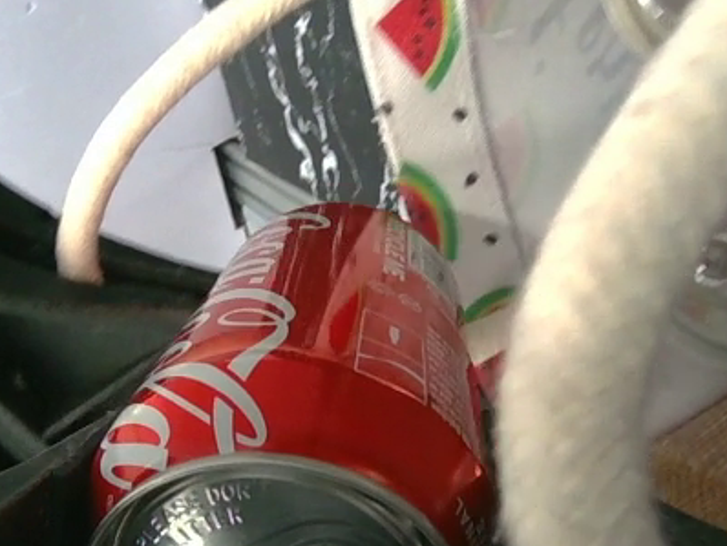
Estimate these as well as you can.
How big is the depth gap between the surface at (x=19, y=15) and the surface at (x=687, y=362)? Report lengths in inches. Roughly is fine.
15
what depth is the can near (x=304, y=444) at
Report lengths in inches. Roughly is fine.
4
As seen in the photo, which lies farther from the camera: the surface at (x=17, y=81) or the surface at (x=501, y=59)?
surface at (x=17, y=81)
